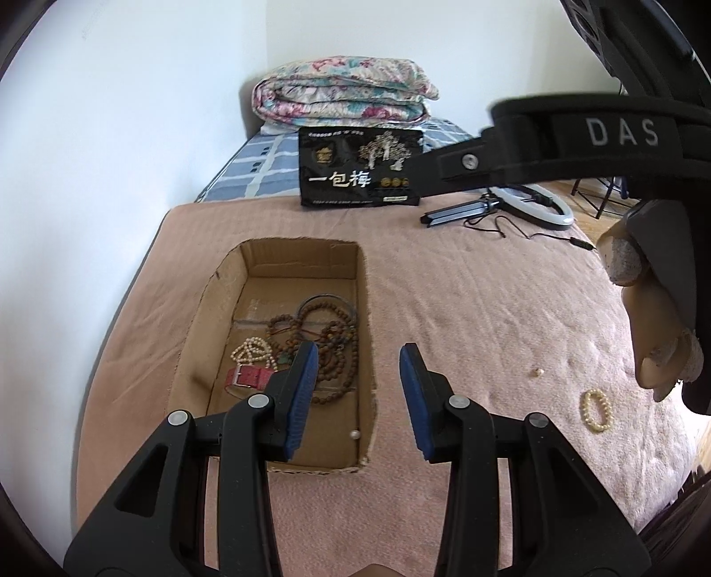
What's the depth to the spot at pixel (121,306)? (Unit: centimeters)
31.6 centimeters
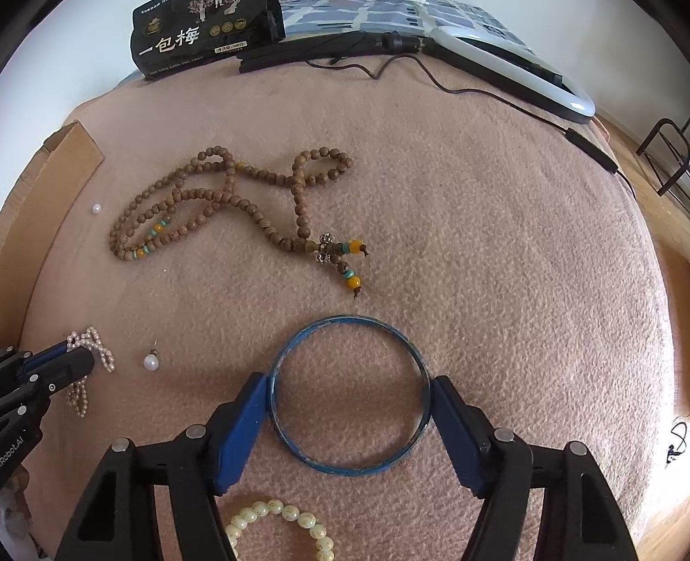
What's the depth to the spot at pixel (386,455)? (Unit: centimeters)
9.9 centimeters
